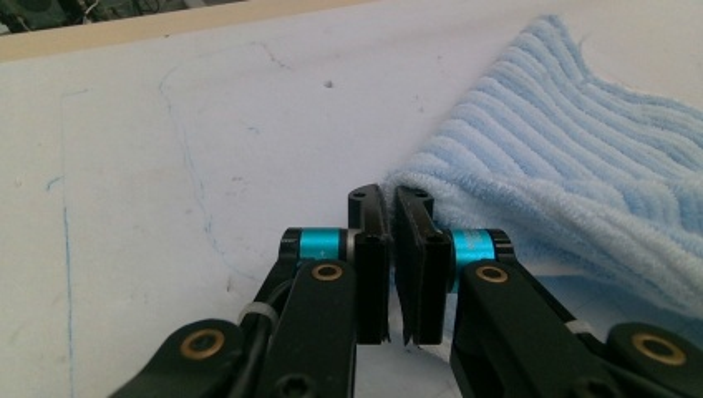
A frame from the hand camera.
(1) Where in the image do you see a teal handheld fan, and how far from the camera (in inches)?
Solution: Not found.
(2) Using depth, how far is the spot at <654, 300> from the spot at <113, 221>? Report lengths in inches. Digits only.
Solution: 8.3
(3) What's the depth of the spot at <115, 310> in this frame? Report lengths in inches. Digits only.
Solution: 5.2
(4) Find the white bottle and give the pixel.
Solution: Not visible.
